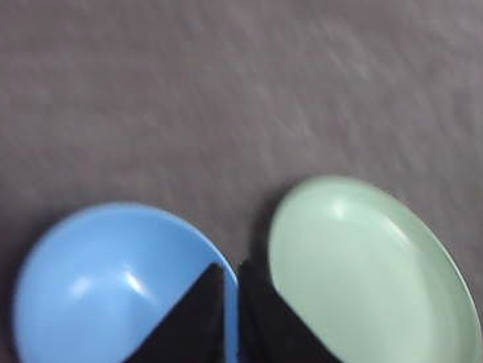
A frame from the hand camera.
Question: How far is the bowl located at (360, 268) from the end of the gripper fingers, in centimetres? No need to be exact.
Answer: It measures 40 cm.

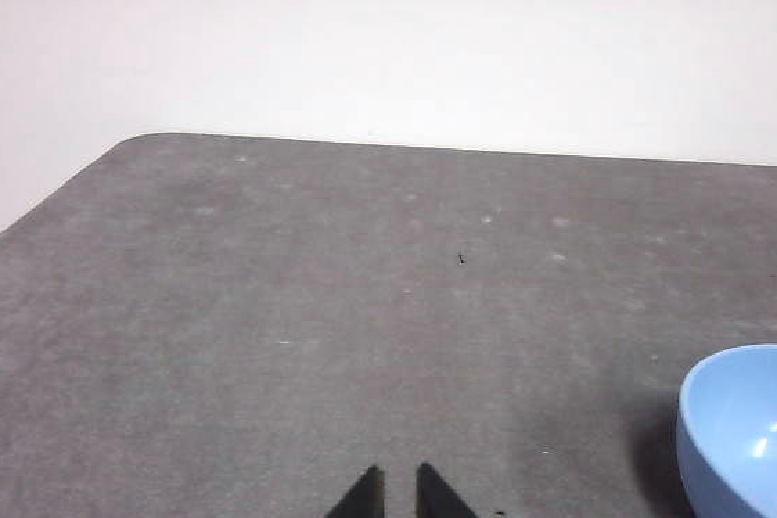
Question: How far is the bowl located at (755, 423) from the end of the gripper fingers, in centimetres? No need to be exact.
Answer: It measures 24 cm.

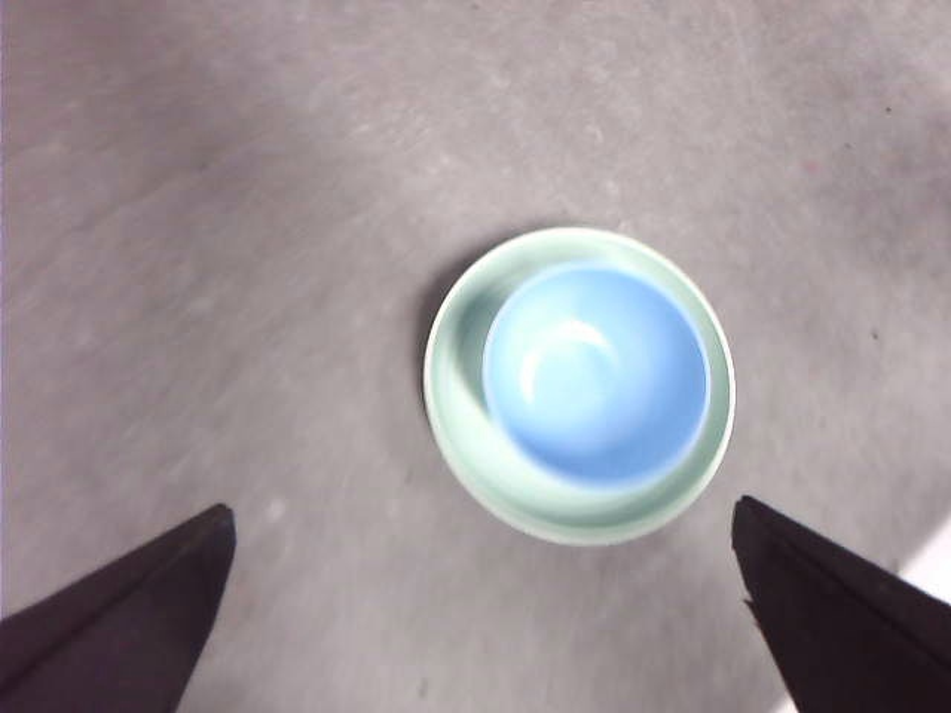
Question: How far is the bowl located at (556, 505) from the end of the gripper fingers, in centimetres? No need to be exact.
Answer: It measures 30 cm.

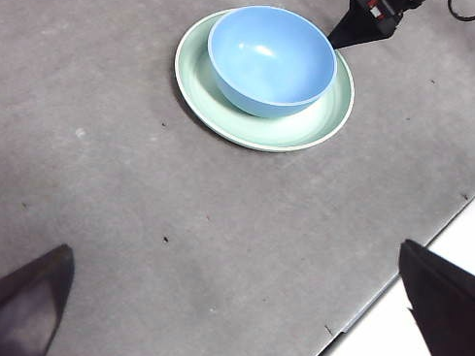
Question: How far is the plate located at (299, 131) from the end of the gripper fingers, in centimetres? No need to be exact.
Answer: It measures 36 cm.

